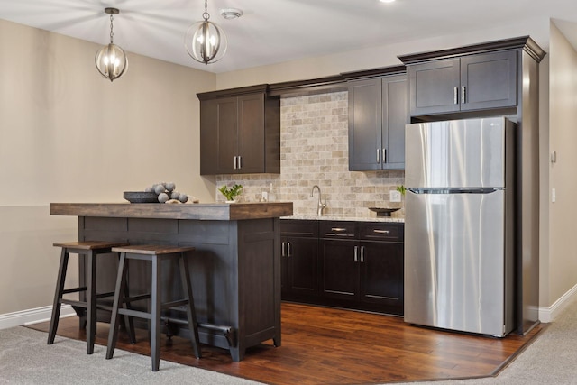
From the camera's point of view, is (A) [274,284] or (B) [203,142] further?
(B) [203,142]

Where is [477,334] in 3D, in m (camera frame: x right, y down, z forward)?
(1.47, 1.10, 4.39)

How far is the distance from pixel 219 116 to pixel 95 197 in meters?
1.80

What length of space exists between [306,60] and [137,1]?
2.30 metres

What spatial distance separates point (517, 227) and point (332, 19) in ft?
7.53

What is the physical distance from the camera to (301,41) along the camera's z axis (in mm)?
5527

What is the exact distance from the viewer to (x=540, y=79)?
485 cm

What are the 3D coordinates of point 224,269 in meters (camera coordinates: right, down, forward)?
(-0.42, 0.51, 3.74)

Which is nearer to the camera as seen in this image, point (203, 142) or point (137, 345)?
point (137, 345)

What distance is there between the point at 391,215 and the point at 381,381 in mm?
2566

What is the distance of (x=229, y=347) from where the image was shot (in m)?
3.72

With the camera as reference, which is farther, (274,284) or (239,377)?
(274,284)

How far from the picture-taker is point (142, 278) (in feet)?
14.1

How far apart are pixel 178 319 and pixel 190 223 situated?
0.70m

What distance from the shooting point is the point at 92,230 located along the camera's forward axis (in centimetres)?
460

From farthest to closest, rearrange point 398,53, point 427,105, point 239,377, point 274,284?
1. point 398,53
2. point 427,105
3. point 274,284
4. point 239,377

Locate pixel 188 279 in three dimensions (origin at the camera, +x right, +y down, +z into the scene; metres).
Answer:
(-0.65, 0.57, 3.71)

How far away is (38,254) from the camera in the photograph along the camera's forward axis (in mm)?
5023

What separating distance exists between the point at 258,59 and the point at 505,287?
11.7ft

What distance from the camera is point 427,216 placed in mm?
4566

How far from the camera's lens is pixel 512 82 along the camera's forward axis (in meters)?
4.41

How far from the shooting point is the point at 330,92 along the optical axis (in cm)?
613

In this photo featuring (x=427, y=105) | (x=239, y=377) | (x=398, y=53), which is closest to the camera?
(x=239, y=377)
